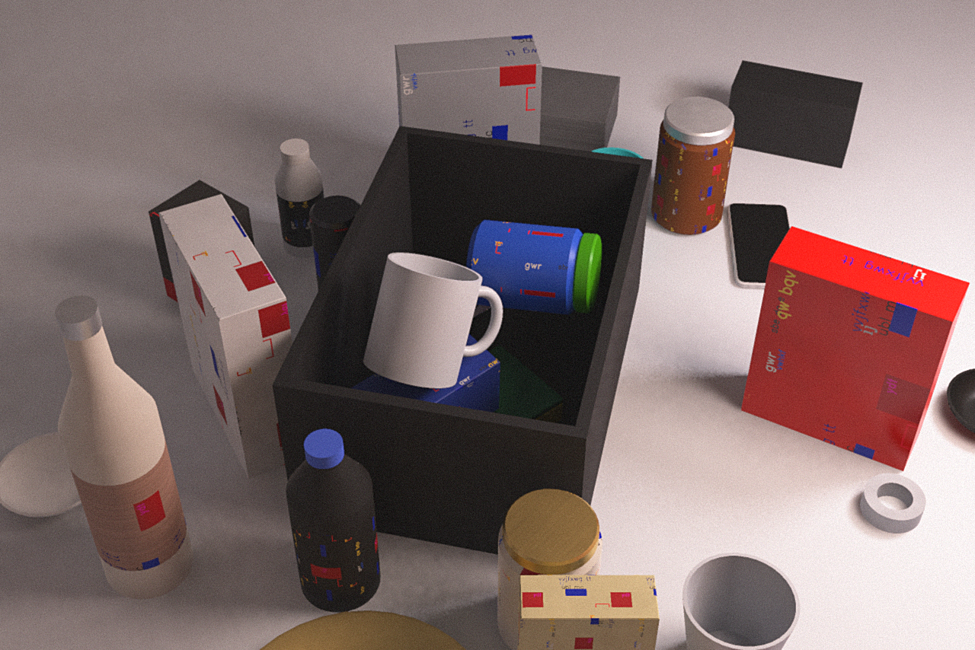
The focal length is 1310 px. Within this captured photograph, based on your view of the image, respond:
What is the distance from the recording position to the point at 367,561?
1087mm

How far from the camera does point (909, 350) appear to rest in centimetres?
113.6

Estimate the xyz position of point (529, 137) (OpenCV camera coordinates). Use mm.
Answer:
(45, -204, 1424)

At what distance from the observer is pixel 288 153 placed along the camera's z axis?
1.373 m

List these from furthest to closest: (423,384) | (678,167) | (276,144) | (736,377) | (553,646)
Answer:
(276,144) → (678,167) → (736,377) → (423,384) → (553,646)

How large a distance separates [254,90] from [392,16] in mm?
253

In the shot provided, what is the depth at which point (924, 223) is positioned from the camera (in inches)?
58.96

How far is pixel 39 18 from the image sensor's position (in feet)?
6.006

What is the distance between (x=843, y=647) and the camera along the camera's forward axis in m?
1.088

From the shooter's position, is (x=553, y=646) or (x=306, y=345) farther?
(x=306, y=345)

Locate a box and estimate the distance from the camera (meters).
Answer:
[793, 113], 1.547 meters

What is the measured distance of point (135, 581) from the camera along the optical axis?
1.105m

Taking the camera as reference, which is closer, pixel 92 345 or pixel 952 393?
pixel 92 345

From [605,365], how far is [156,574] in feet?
1.370

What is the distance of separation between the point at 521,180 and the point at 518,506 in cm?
42.8

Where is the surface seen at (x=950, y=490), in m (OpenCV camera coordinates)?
(0.426, 0.153, 1.210)

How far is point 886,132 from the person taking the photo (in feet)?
5.347

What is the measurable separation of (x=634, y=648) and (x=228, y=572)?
0.395 metres
